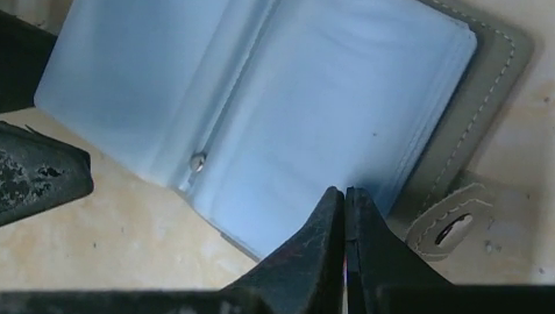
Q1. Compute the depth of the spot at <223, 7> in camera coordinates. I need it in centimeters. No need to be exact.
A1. 16 centimeters

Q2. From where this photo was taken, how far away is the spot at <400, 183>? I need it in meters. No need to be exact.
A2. 0.14 meters

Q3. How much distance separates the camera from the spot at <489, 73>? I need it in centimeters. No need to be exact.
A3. 14 centimeters

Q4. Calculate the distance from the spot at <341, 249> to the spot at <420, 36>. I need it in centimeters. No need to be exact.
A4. 7 centimeters

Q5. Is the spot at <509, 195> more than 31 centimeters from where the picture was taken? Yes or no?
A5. No

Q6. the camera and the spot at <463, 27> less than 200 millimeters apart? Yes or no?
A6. Yes

